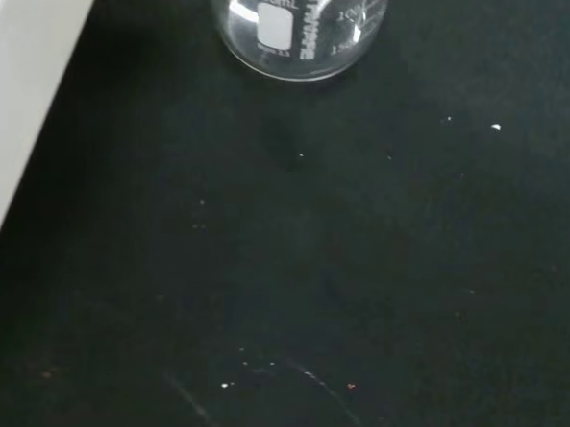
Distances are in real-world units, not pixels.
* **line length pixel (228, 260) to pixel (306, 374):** 0.045 m.
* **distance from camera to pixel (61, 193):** 0.199 m.
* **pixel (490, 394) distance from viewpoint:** 0.185 m.
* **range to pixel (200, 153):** 0.207 m.
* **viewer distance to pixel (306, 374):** 0.184 m.
